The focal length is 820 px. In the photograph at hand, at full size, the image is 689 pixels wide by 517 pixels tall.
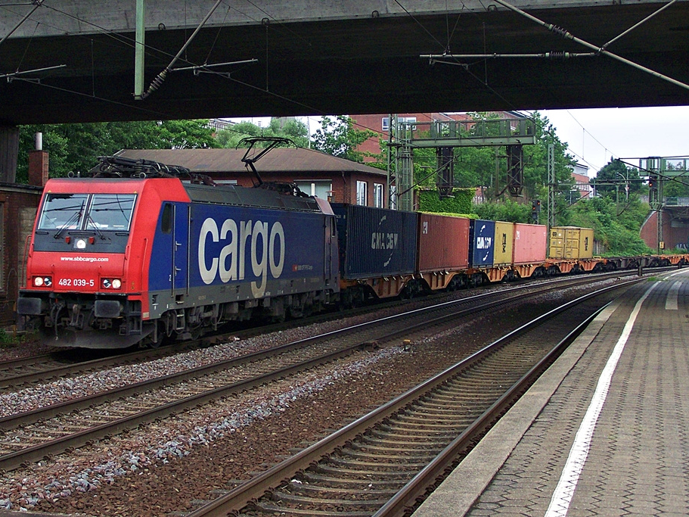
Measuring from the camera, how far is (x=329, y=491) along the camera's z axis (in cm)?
696

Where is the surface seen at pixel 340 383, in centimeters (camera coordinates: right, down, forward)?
(-6, 183, 1208)

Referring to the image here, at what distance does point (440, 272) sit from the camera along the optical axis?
3121cm

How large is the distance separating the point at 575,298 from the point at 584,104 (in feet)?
28.1

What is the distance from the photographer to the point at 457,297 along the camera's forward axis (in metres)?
30.7

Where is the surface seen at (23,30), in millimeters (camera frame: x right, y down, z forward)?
(-7392, -5248, 18898)

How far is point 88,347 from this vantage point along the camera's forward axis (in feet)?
43.8

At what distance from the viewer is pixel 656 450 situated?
751cm

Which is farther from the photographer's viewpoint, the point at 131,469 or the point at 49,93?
the point at 49,93

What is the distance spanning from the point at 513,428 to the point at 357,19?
11.5m

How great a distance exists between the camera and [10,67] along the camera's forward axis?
73.8ft

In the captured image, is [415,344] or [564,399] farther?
[415,344]

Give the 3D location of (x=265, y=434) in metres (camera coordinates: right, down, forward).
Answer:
(-0.87, 1.93, 9.01)

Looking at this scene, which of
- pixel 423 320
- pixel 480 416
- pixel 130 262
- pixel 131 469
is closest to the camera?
pixel 131 469

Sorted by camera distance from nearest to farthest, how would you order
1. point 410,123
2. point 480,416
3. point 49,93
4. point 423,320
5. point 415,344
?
point 480,416 → point 415,344 → point 423,320 → point 49,93 → point 410,123

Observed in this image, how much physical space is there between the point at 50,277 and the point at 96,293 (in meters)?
0.99

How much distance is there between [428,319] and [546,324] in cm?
305

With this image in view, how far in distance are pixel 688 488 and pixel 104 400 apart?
6.88 m

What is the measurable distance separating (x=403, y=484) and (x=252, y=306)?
10386 millimetres

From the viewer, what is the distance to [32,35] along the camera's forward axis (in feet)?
61.9

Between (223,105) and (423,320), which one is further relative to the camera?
(223,105)

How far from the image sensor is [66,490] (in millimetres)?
6783

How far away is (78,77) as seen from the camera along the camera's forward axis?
930 inches
